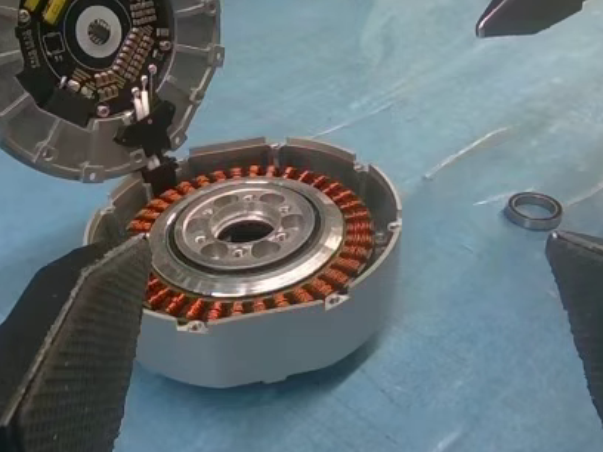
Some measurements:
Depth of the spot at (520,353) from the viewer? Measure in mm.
About 172mm.
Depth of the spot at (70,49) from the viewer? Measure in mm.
About 177mm.
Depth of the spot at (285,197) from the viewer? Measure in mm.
About 189mm.
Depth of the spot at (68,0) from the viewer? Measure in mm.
About 172mm.
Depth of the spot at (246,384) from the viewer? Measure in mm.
About 167mm.
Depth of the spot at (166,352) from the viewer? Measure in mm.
About 155mm.
